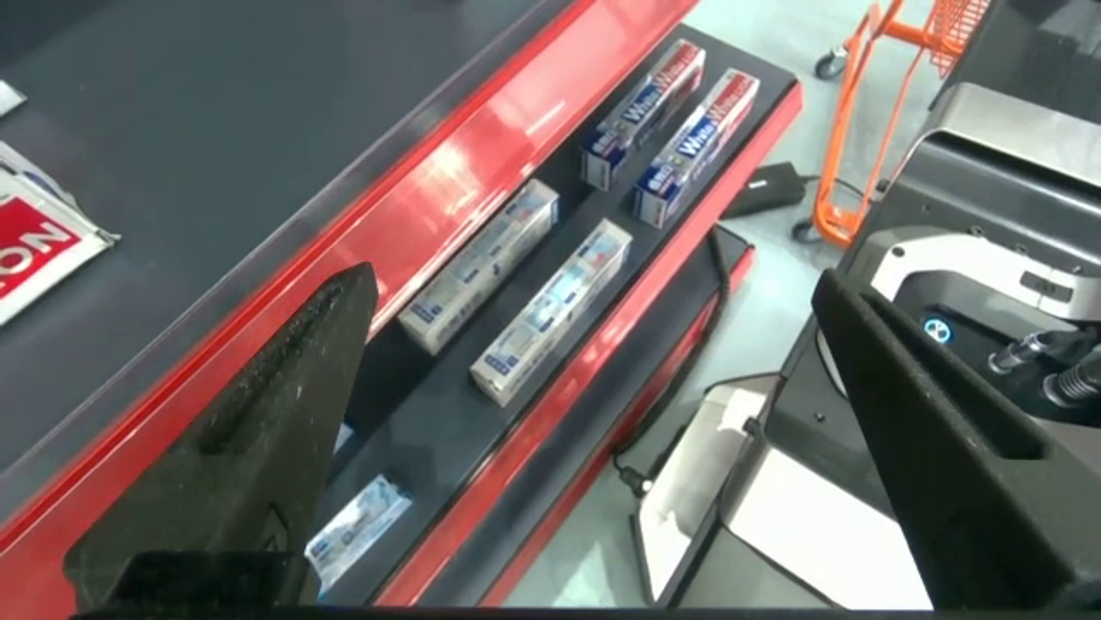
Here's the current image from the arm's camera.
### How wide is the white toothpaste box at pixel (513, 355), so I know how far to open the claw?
0.050 m

